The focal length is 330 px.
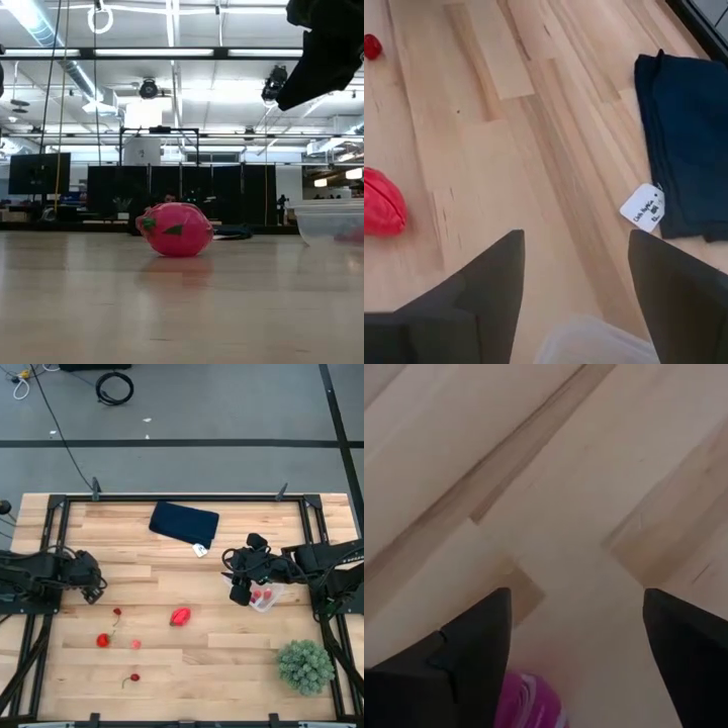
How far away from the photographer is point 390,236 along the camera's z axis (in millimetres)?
263

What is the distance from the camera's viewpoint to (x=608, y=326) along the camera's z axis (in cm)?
22.8

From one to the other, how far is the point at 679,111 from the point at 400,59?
0.320 meters

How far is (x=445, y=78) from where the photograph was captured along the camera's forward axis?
1.206 ft

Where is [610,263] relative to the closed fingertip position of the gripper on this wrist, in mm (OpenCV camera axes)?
(45, 52, 176)

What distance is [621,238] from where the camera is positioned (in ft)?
0.974

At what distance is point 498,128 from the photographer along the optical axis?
34.2 cm

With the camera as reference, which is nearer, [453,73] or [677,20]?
[453,73]

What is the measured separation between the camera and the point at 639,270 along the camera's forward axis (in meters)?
0.096

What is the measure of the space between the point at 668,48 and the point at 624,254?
30.0 centimetres

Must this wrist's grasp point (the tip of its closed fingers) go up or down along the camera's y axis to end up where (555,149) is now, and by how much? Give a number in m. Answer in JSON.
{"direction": "up", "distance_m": 0.053}

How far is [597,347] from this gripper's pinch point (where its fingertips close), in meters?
0.172

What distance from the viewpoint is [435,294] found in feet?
0.208

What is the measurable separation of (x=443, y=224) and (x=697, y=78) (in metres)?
0.333

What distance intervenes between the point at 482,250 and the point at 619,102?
0.228 meters

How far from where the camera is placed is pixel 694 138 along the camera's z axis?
347 millimetres

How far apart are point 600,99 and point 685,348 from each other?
0.335 metres

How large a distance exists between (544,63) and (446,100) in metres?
0.127

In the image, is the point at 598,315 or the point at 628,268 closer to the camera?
the point at 598,315

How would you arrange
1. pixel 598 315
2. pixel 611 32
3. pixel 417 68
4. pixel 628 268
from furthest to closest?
pixel 611 32
pixel 417 68
pixel 628 268
pixel 598 315

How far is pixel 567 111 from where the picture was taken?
0.364 metres

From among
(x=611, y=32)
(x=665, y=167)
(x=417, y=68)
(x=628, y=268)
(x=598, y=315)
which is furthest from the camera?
(x=611, y=32)

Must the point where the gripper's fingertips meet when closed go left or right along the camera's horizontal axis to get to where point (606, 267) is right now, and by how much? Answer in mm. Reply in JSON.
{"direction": "right", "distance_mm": 40}

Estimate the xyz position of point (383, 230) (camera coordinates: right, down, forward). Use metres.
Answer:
(-0.126, 0.037, 0.255)

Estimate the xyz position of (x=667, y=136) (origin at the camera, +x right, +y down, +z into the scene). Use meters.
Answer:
(0.130, -0.048, 0.346)

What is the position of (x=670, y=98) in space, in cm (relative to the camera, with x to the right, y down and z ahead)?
(14.3, -9.6, 37.3)

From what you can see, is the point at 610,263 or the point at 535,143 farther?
the point at 535,143
